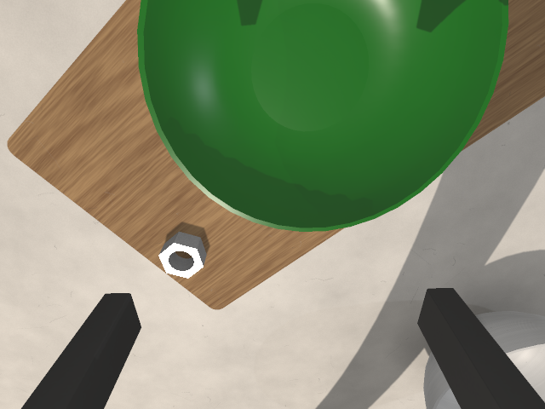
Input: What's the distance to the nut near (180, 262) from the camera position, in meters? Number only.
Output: 0.265
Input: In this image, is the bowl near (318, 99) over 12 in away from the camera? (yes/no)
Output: No
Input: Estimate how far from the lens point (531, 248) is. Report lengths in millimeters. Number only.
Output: 278
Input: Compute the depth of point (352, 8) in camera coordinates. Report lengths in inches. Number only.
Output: 7.2
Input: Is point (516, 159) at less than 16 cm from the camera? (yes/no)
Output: No
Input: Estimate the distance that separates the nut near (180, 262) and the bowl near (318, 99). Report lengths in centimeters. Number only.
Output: 17.4
